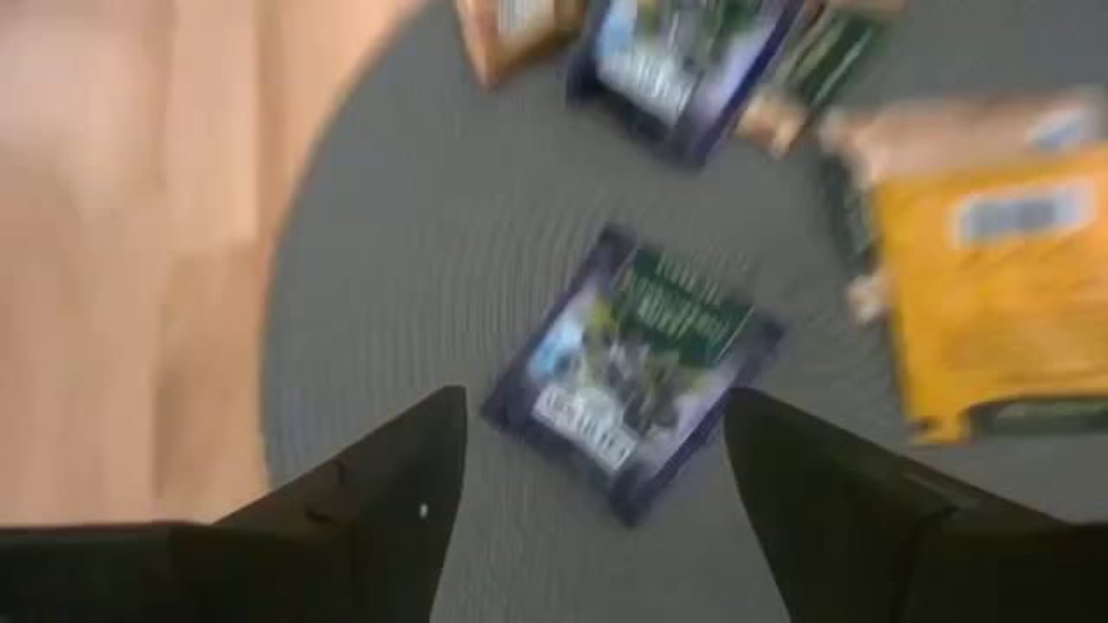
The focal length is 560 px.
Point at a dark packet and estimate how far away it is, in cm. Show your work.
Position in the image: (632, 371)
Endpoints: (563, 458), (701, 275)
Span in pixels = sqrt((701 - 563)**2 + (458 - 275)**2) = 229 px
Actual span ~ 7.1 cm
Distance from the camera = focal length * actual span / span in pixels = 560 * 7.1 / 229 = 17.4 cm
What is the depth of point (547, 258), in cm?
18.9
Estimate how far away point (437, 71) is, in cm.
21.8
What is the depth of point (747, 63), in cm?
18.2
